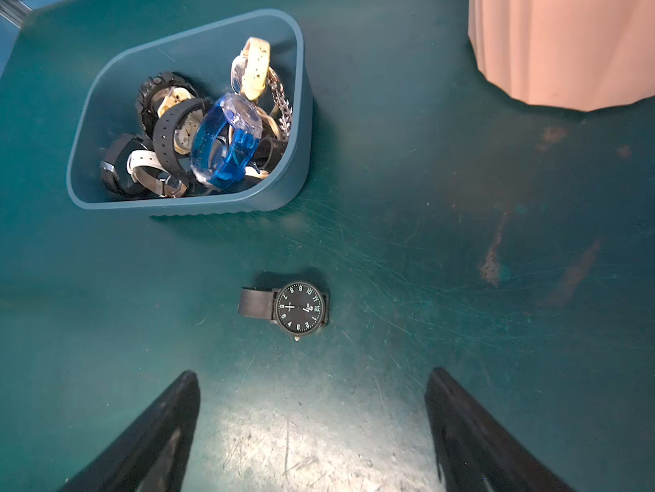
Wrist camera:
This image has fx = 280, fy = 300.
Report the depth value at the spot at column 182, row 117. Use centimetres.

22 centimetres, roughly.

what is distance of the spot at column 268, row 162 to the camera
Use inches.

Maybe 9 inches.

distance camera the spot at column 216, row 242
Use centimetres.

27 centimetres, roughly.

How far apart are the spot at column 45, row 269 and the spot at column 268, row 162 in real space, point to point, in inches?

That's roughly 13 inches.

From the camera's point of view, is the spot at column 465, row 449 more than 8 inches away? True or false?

false

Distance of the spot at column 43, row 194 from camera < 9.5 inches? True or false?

false

